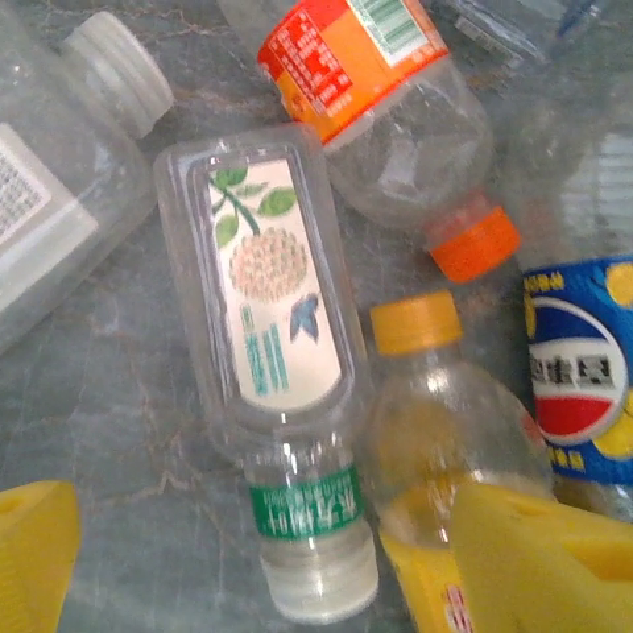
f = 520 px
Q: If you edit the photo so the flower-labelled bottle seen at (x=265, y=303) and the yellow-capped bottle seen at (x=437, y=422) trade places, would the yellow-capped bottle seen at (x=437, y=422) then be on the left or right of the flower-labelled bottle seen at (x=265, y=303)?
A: left
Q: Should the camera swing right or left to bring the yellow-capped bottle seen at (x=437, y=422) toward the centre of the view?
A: right
